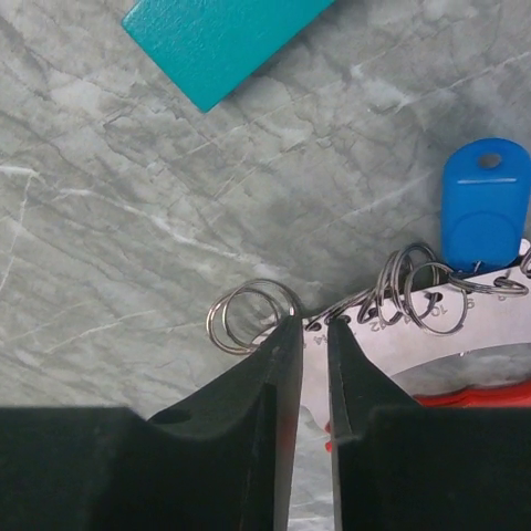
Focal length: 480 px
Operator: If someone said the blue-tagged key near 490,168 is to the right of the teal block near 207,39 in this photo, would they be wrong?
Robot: no
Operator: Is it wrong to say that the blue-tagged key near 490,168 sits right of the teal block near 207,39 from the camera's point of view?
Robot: no
